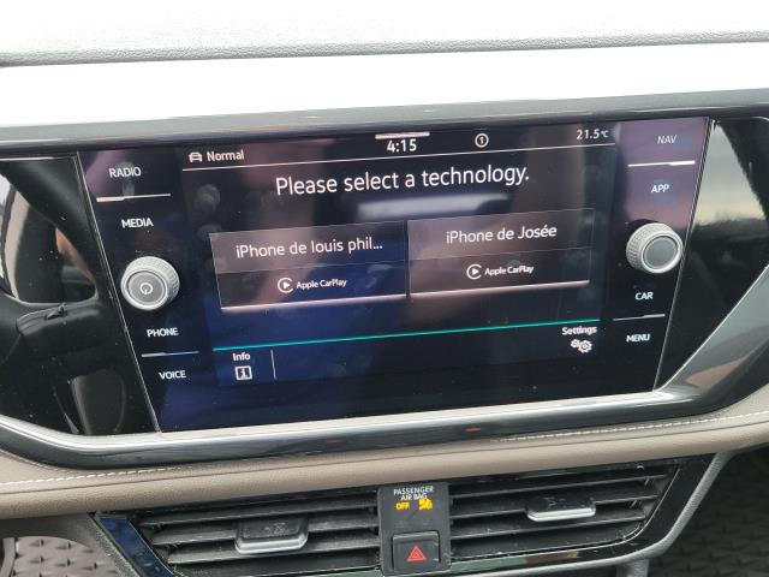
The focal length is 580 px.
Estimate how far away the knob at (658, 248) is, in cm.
24.5
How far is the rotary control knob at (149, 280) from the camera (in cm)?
23.5
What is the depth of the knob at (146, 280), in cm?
23.5
